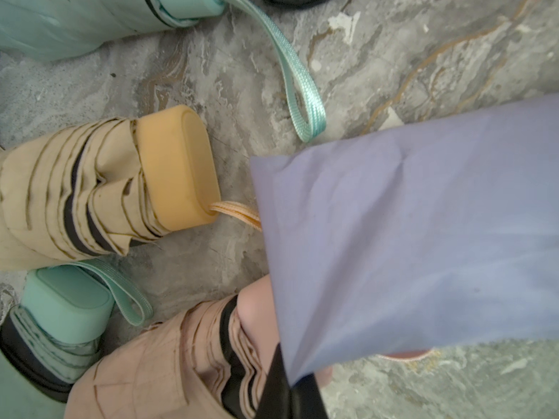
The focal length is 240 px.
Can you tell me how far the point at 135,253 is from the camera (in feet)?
0.505

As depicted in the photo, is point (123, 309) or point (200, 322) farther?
point (123, 309)

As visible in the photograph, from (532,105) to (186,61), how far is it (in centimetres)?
15.4

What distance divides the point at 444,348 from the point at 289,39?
0.153 metres

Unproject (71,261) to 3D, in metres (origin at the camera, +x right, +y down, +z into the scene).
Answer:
(-0.114, 0.027, 0.136)

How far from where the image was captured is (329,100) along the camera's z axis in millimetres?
111

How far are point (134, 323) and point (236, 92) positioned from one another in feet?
0.456

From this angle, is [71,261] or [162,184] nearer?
[162,184]

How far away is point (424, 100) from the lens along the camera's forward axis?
10.0cm

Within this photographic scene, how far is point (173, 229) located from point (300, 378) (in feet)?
0.275

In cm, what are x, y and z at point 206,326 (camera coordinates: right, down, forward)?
(-3.3, 5.0, 11.1)

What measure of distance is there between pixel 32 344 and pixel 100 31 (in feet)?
0.549

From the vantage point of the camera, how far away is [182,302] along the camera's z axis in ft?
0.486

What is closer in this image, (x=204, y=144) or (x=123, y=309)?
(x=204, y=144)

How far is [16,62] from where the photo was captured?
0.533 ft

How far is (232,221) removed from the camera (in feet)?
0.434

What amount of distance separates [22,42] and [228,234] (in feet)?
0.462

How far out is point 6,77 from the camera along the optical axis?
0.166 metres

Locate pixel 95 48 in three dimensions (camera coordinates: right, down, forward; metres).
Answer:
(-0.101, -0.084, 0.139)

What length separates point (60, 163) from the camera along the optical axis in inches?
4.35

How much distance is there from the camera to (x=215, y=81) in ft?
0.413
